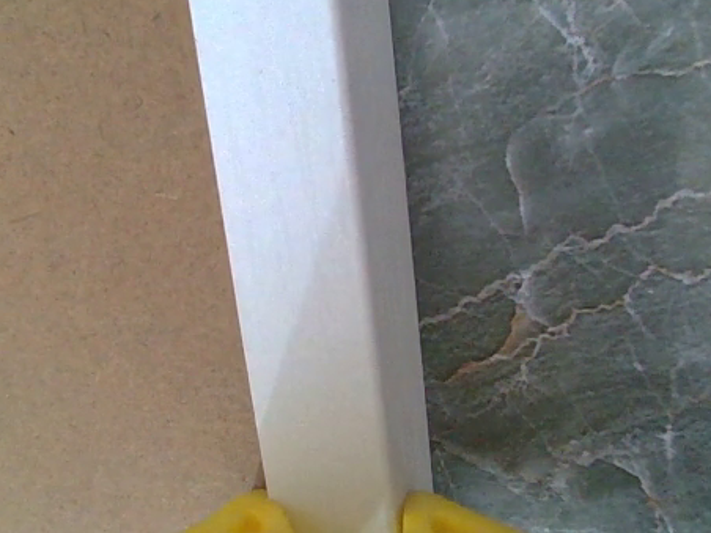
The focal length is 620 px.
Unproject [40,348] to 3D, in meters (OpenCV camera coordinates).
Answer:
(-0.065, 0.017, 0.126)

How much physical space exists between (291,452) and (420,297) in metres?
0.03

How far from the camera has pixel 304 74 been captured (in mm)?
76

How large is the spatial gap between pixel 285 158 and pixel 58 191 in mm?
59

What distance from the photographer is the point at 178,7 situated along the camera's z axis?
0.10 meters

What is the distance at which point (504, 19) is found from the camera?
3.41 inches

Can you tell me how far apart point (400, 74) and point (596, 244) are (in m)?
0.04

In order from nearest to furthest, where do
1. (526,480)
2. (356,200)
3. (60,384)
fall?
(356,200) → (526,480) → (60,384)

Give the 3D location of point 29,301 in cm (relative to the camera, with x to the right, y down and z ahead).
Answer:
(-6.6, 0.7, 12.3)

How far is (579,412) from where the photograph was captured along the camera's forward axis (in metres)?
0.10

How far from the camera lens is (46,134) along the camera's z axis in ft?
0.37

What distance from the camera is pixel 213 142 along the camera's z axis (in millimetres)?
80

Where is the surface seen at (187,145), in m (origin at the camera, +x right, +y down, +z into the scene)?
(-0.028, -0.020, 0.105)

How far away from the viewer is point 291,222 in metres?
0.08

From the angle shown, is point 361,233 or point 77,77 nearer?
point 361,233

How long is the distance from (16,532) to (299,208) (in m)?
0.12

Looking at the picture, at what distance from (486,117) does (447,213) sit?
0.050 ft

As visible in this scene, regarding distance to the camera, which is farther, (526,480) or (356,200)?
(526,480)

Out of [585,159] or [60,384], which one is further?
[60,384]

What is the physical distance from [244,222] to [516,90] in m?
0.04

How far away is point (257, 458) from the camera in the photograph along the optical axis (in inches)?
4.44

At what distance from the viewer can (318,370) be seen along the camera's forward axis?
0.266ft

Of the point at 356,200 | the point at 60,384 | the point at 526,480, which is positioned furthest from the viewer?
the point at 60,384
